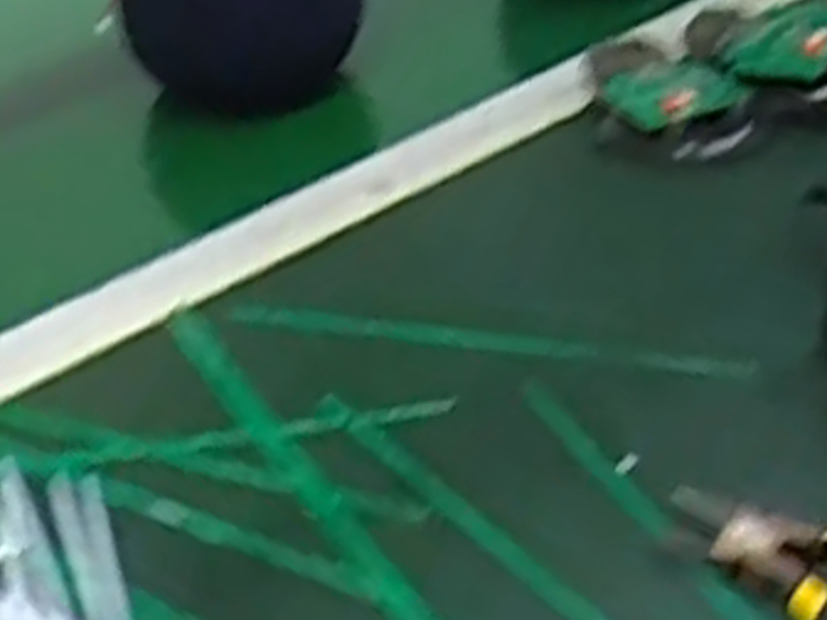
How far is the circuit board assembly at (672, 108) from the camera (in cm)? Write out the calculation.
Opposite edges: (590, 78), (757, 124)
Real size ≈ 8.8 cm
Size in the image = √((757 − 590)² + (124 − 78)²) = 173 px
Focal length ≈ 1410 px
Depth = focal length × real size / size in the image = 1410 × 8.8 / 173 = 71.7 cm
